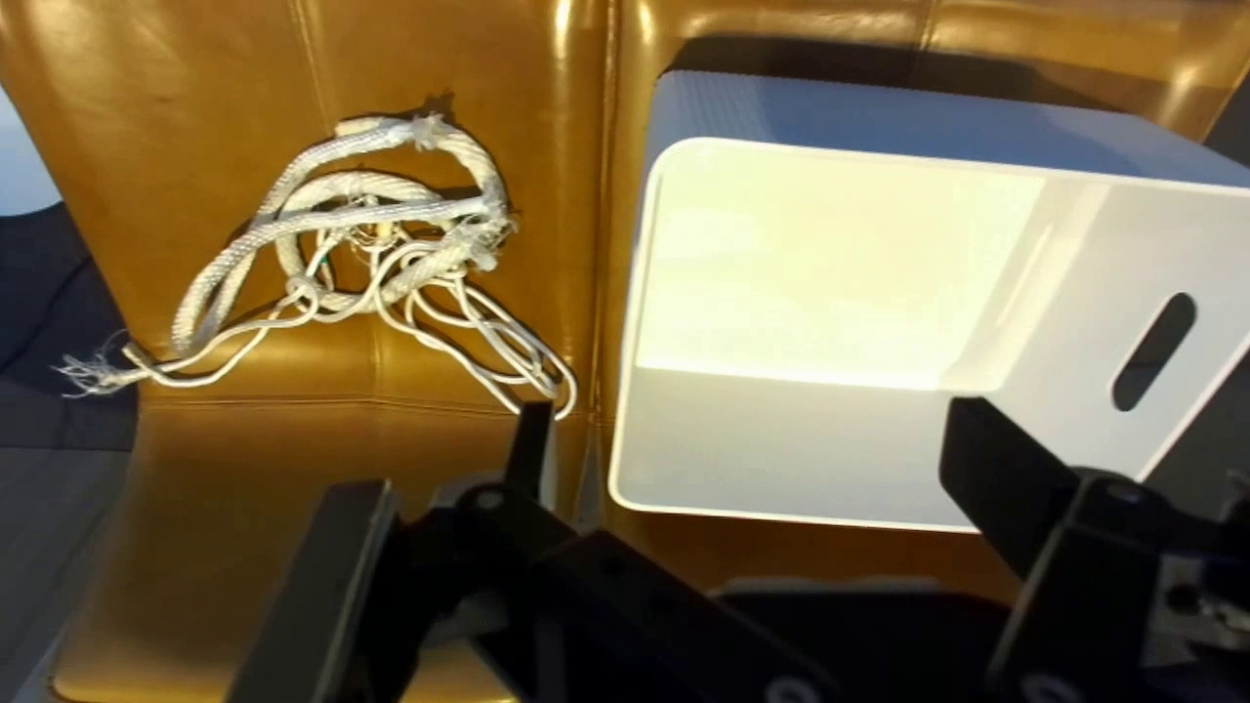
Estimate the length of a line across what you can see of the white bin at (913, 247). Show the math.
Physical size ≈ 31.9 cm
Edge pixels: (918, 527), (957, 96)
Size in pixels = √((957 − 918)² + (527 − 96)²) = 433 px
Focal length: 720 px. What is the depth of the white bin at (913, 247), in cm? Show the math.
Depth = focal length × physical size / size in pixels = 720 × 31.9 / 433 = 53.0 cm
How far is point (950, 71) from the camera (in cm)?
51.5
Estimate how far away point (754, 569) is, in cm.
61.3
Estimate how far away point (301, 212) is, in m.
0.572
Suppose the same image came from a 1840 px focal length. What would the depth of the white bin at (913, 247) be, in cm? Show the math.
Depth = focal length × physical size / size in pixels = 1840 × 31.9 / 433 = 135.6 cm
